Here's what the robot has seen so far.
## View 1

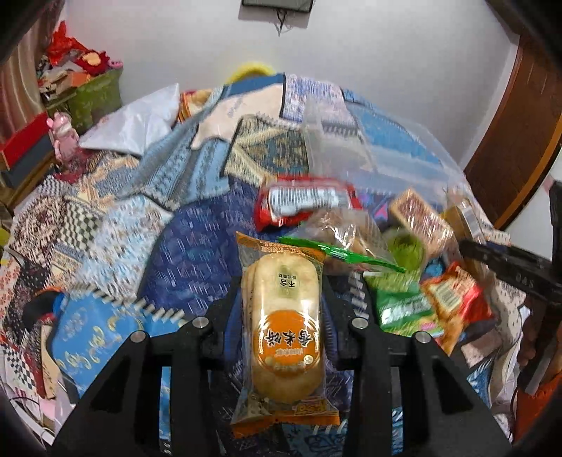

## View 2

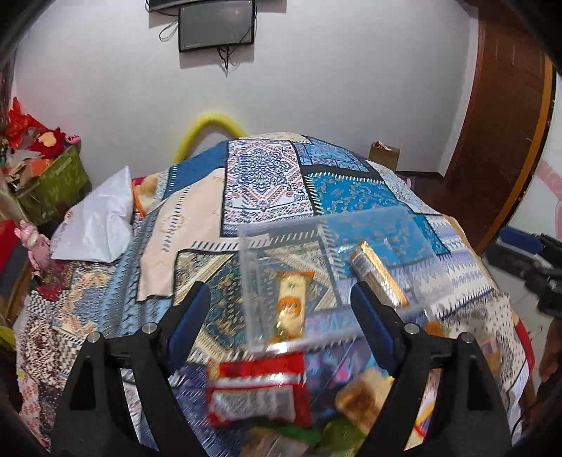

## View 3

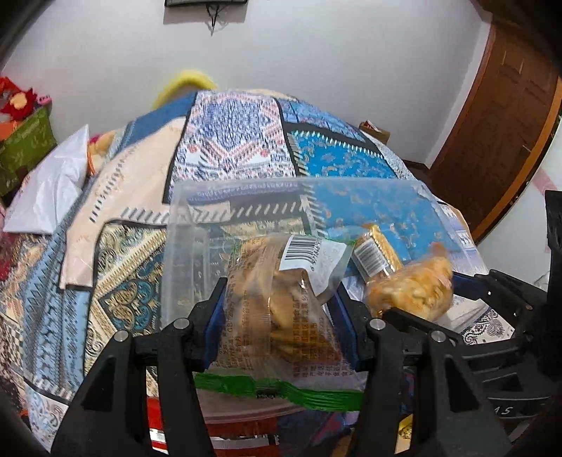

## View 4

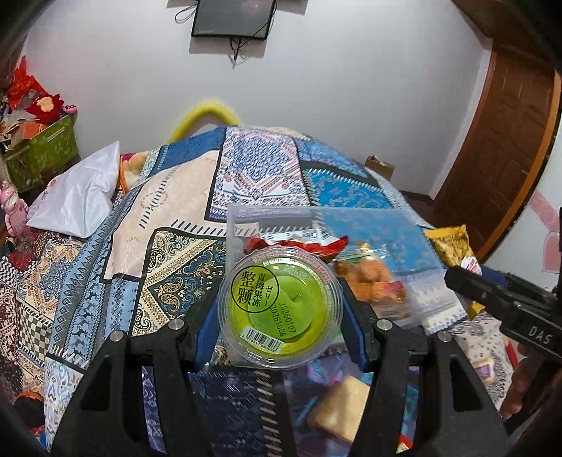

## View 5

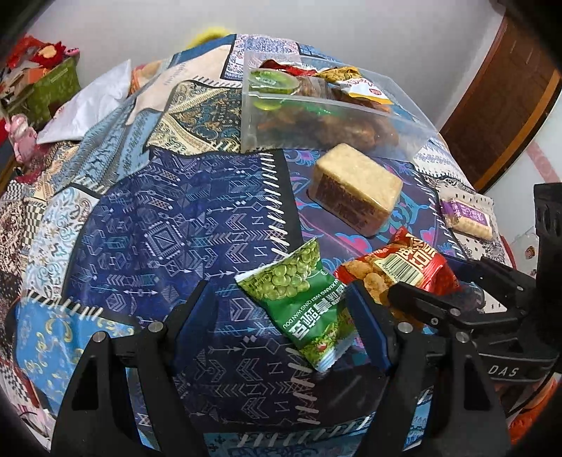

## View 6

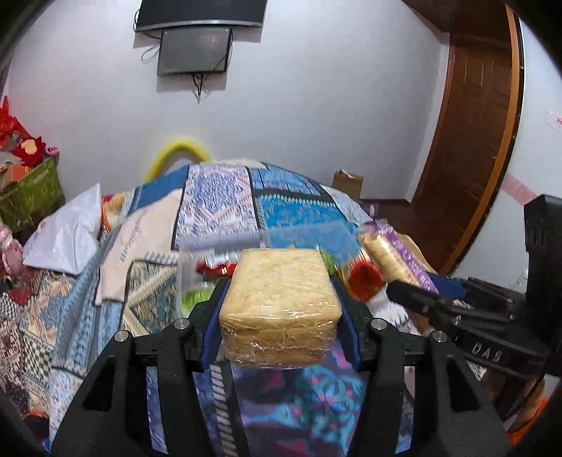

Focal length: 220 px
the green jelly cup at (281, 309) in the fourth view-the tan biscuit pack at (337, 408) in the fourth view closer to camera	green jelly cup
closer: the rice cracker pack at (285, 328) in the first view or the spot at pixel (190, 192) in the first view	rice cracker pack at (285, 328) in the first view
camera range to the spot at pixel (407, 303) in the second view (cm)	23.3
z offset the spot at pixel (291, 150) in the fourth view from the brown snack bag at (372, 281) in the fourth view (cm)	25.7
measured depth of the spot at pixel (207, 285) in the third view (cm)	17.7
